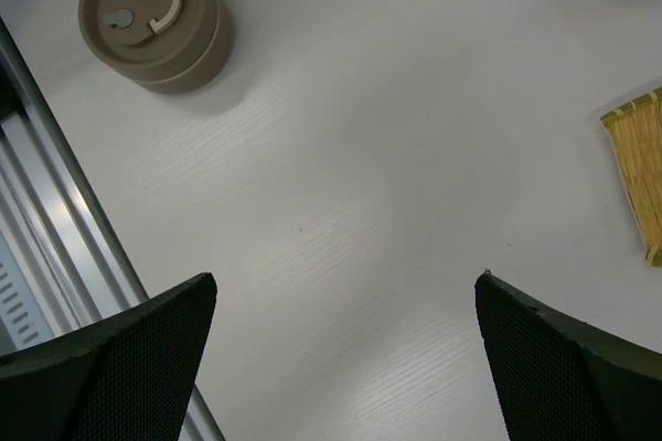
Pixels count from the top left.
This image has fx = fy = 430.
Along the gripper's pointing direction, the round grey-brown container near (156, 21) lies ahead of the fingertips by 11.0 in.
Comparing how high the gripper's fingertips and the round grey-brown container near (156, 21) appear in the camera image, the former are lower.
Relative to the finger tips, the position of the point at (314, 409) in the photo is lower.
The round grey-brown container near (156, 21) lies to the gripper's left.
